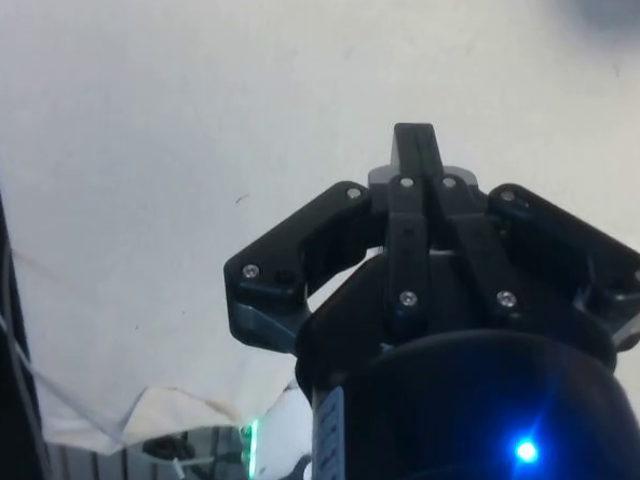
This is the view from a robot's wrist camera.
How much distance separates the camera from pixel 636,80 in centimetres?
Roughly 57.3 centimetres
How much distance separates the camera from pixel 165,300 in centimetres?
Roughly 73.4 centimetres
How much distance separates the camera from pixel 412,59 in centimetres?
Roughly 56.2 centimetres
How much distance separates the camera from pixel 621,140 in centimetres?
Roughly 61.0 centimetres
How much distance separates the camera from pixel 181,437 in centimetres?
Roughly 88.6 centimetres
